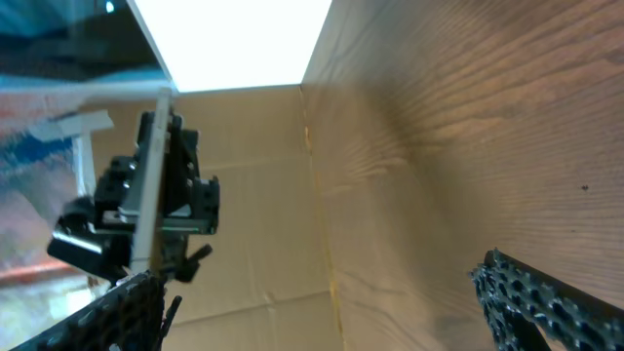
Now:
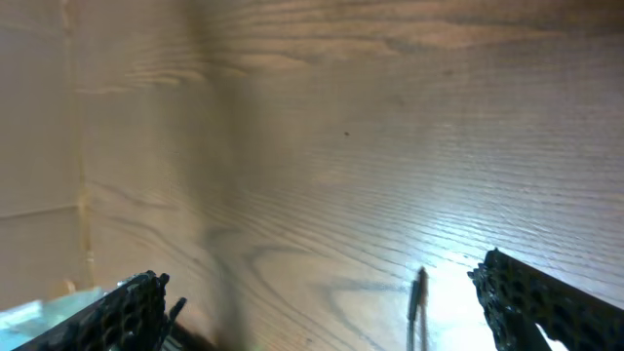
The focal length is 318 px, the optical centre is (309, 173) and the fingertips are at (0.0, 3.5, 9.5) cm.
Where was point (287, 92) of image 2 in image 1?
[489, 154]
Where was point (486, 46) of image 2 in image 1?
out of view
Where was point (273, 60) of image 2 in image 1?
[466, 126]
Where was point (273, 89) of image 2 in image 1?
[473, 154]
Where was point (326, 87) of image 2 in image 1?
[535, 136]
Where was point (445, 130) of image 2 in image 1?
out of view
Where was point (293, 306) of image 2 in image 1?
out of view
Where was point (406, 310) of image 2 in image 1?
out of view
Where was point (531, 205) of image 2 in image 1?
out of view
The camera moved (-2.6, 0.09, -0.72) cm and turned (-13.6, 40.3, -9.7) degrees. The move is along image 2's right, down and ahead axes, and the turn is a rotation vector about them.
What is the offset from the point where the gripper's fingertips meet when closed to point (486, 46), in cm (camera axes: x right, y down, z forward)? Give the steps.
In image 1: out of view, so can't triangulate
Depth by eye: about 19.9 cm
Right of the camera: about 11.2 cm
Down from the camera: about -8.1 cm
Offset = (right, down, depth) - fingertips = (11.2, -8.1, 19.9) - (0.0, 3.5, 9.5) = (11.2, -11.6, 10.4) cm
Is that point where the fingertips would close? no
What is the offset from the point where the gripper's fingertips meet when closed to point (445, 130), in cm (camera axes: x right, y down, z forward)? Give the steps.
In image 1: out of view, so can't triangulate
Depth by eye: about 22.1 cm
Right of the camera = (x - centre x) * depth / focal length = (445 - 309) * 22.1 / 318 = 9.5 cm
Down from the camera = (y - centre y) * depth / focal length = (130 - 173) * 22.1 / 318 = -3.0 cm
Offset = (right, down, depth) - fingertips = (9.5, -3.0, 22.1) - (0.0, 3.5, 9.5) = (9.5, -6.5, 12.6) cm
Is that point where the fingertips would close? no
